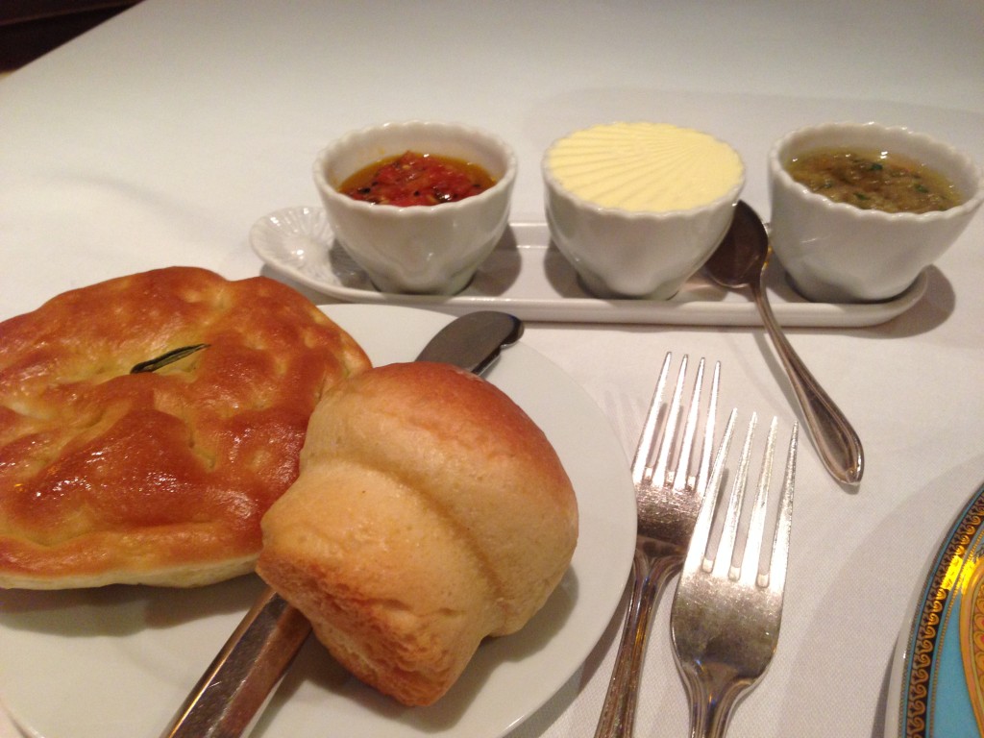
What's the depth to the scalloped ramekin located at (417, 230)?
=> 0.263 m
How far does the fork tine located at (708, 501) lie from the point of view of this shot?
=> 0.219 m
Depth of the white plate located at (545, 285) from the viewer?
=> 0.300 m
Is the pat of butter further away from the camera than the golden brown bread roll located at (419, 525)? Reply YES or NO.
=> YES
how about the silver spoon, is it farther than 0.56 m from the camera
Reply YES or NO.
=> NO
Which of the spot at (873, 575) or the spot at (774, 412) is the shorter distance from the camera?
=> the spot at (873, 575)
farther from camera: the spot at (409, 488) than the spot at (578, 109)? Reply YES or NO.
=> NO
